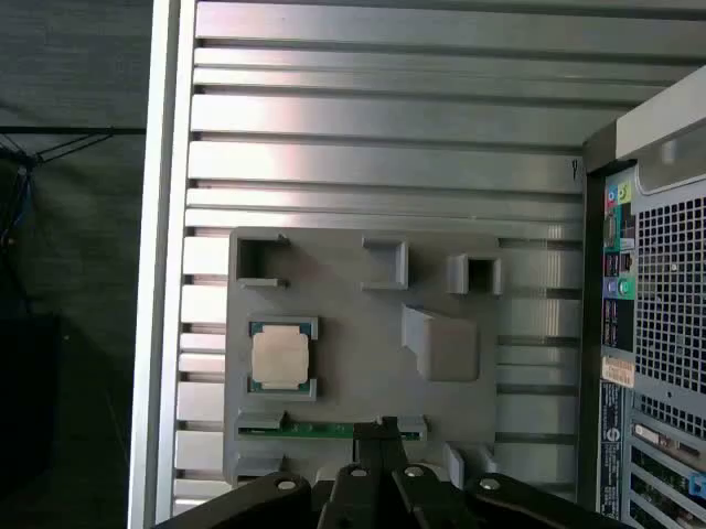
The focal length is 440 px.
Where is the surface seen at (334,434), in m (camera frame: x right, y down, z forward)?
(-0.012, 0.125, 0.330)

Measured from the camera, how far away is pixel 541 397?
357mm

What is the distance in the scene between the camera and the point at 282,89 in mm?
365

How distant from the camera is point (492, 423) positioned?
35.0 cm

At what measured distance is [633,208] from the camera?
1.008 feet

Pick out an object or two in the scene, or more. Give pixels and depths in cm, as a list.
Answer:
- cpu (279, 356): 33.6 cm
- grey fixture tray (353, 319): 35.2 cm
- slatted counter (387, 110): 36.4 cm
- green memory stick (320, 431): 33.4 cm

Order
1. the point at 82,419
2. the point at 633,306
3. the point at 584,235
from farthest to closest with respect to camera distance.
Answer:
the point at 82,419
the point at 584,235
the point at 633,306

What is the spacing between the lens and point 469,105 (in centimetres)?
36.4

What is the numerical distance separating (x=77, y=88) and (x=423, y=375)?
1447 millimetres

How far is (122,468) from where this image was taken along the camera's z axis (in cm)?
119.2

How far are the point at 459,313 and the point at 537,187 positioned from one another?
0.406ft

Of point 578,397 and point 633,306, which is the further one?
point 578,397

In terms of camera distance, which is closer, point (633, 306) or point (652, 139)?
point (652, 139)

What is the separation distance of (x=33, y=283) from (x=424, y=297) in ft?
4.211

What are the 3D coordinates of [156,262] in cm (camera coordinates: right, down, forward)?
(-16.1, -0.5, 36.0)

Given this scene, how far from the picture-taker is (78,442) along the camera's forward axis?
3.906 feet

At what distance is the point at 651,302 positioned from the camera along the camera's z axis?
286mm

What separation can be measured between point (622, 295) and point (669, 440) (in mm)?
99
